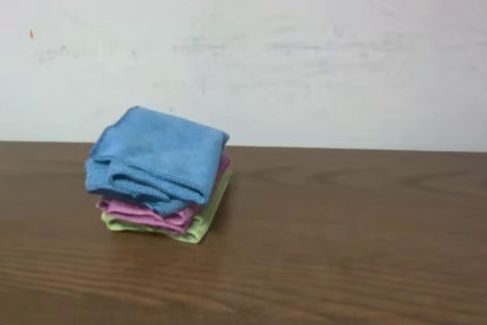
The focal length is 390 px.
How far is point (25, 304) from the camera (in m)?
0.343
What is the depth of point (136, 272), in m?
0.371
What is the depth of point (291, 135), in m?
0.635
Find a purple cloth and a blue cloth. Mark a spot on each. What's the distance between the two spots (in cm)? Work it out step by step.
Purple cloth: pixel (129, 212), depth ≈ 38.9 cm
Blue cloth: pixel (153, 163), depth ≈ 37.5 cm
Gap in the image plane ≈ 5.4 cm
Depth gap = 38.9 − 37.5 = 1.4 cm
Straight-line distance = √(gap in the image plane² + depth gap²) = √(5.4² + 1.4²) = 5.6 cm
